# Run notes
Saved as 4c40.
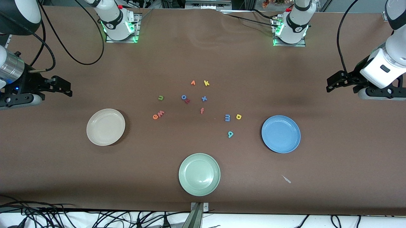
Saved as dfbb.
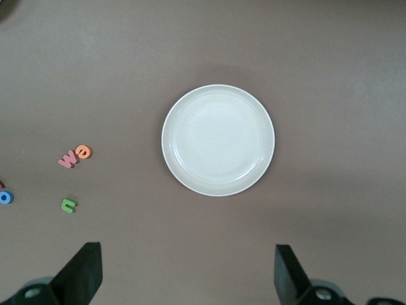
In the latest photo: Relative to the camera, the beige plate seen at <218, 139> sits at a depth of 0.54 m.
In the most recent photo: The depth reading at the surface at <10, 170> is 0.57 m.
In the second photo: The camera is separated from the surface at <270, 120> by 0.51 m.
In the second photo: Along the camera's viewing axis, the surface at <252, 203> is 0.56 m out.
